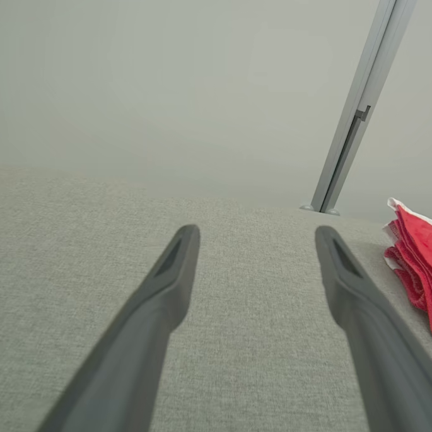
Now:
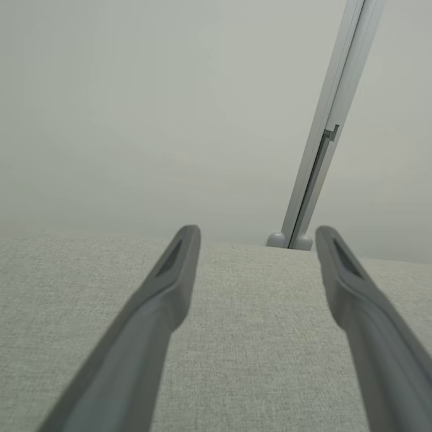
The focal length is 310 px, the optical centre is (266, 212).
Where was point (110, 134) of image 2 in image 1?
[166, 107]
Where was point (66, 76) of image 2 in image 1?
[132, 55]
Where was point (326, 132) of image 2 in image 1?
[358, 112]
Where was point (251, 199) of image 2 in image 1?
[285, 172]
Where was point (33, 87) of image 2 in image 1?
[104, 64]
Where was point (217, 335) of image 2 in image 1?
[259, 256]
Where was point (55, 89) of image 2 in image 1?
[122, 66]
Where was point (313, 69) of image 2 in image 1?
[349, 51]
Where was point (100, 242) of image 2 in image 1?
[165, 190]
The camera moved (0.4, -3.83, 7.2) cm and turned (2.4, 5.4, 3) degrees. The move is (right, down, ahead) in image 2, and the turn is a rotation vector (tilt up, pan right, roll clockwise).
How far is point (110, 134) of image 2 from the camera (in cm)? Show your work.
In image 1: (166, 107)
Lens distortion: small
Corrected for the turn = (166, 107) rotated by (-2.4, -5.4, -3) degrees = (129, 124)
Disparity in x = 129 - 110 = 19 px
Pixels from centre = 129 - 266 = -137 px
Depth = (focal length * move right - pixels from centre * move ahead) / disparity = (310 * 0.4 - (-137) * 7.2) / 19 = (124 - (-986.4)) / 19 = 1110.4 / 19 = 58.4 cm
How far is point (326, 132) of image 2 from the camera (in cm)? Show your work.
In image 1: (358, 112)
Lens distortion: small
Corrected for the turn = (358, 112) rotated by (-2.4, -5.4, -3) degrees = (321, 124)
Disparity in y = 124 - 132 = -8 px, too small to triangulate
Estimated depth ~ 64.9 cm
